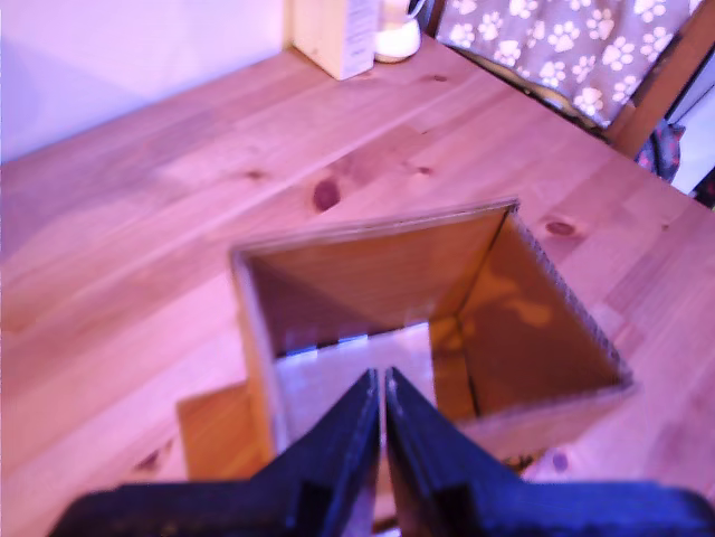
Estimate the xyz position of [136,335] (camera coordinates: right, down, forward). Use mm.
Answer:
(-169, 47, 382)

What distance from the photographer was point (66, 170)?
0.470 metres

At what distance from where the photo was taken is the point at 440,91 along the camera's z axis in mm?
604

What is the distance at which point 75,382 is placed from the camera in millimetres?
357

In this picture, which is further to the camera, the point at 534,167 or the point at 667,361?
the point at 534,167

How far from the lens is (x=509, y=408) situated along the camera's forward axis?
300 mm

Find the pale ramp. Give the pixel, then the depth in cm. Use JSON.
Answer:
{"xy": [336, 376], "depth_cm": 32.3}

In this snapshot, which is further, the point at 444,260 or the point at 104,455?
the point at 104,455

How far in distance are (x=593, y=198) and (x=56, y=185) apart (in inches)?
20.44

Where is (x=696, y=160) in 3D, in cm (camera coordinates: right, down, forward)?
(73.9, -24.7, 111.5)

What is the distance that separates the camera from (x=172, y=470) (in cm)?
33.0

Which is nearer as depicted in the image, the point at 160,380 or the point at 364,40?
the point at 160,380

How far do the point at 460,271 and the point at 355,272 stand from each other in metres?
0.069

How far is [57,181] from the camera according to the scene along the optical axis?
1.512ft

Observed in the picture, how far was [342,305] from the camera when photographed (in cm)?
28.9

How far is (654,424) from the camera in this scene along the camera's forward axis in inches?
15.13

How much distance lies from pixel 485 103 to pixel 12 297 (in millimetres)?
514

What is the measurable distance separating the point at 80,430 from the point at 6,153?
0.289 m
